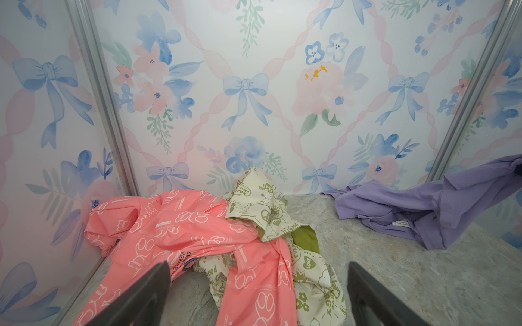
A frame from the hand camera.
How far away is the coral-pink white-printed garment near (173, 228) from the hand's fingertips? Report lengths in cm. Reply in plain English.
The distance from the fingertips to the coral-pink white-printed garment near (173, 228) is 32.9 cm.
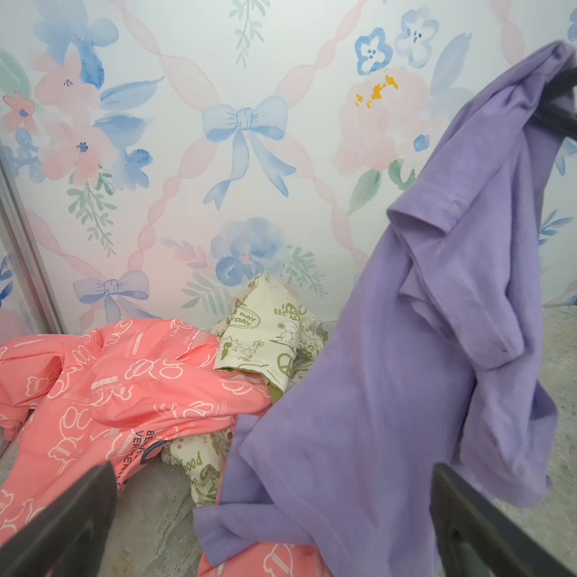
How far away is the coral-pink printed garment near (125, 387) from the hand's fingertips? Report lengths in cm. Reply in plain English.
The distance from the fingertips to the coral-pink printed garment near (125, 387) is 31.9 cm.
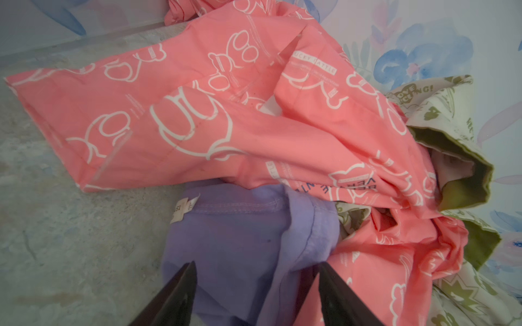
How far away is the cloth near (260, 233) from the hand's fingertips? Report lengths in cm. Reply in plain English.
The distance from the fingertips to the cloth near (260, 233) is 3.2 cm.
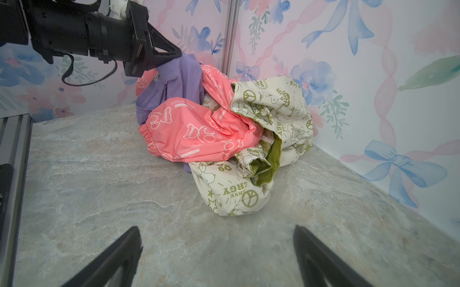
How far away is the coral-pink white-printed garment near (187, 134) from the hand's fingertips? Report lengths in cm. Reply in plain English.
The distance from the fingertips to the coral-pink white-printed garment near (187, 134) is 24.7 cm.
